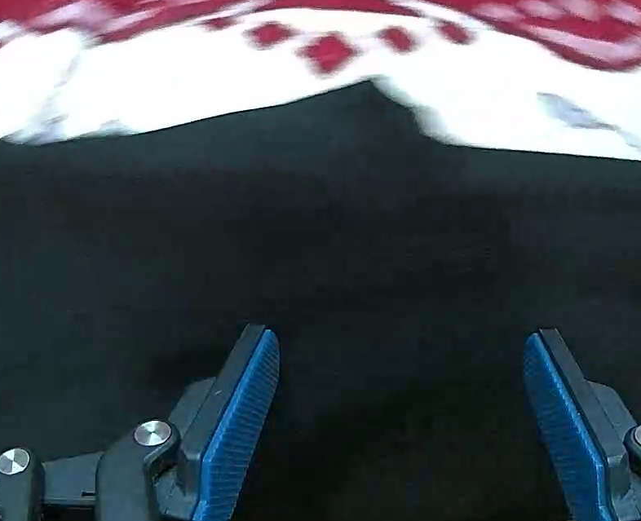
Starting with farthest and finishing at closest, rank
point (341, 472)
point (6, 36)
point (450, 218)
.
1. point (6, 36)
2. point (450, 218)
3. point (341, 472)

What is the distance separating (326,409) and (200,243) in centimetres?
5.8

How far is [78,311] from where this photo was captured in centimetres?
13.5

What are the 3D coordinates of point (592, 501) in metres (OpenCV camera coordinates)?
(0.040, 0.038, 0.063)

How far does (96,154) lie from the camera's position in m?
0.15

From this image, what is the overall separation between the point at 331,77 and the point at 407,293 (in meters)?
0.11

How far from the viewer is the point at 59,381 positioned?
0.13 metres

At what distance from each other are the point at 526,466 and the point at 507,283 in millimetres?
53

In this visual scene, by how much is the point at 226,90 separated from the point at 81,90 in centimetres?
7.1

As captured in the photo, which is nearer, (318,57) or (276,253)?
(276,253)

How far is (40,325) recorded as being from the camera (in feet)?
0.44

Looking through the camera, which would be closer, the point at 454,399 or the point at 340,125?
the point at 454,399

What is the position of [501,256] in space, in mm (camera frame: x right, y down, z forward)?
(53, -1, 140)

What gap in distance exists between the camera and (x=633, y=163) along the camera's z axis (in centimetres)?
16.1

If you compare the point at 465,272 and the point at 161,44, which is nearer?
the point at 465,272

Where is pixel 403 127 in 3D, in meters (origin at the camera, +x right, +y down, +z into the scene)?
(0.026, -0.042, 0.155)

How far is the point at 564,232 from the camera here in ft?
0.47

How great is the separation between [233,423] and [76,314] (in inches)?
2.84

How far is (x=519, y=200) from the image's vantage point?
0.15 meters

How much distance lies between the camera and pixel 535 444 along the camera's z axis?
0.12 metres

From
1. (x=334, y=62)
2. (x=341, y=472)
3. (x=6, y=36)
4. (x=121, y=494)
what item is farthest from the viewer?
(x=6, y=36)

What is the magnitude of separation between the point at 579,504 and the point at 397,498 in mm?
61

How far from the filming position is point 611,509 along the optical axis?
5.9cm
